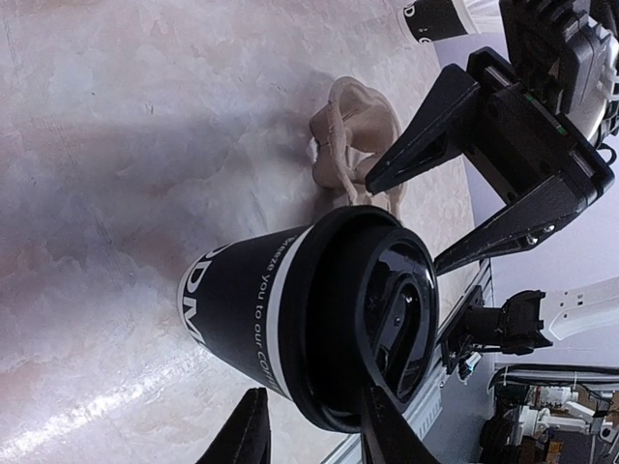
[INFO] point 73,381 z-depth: 131 mm
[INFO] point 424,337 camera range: 129 mm
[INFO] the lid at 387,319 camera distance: 115 mm
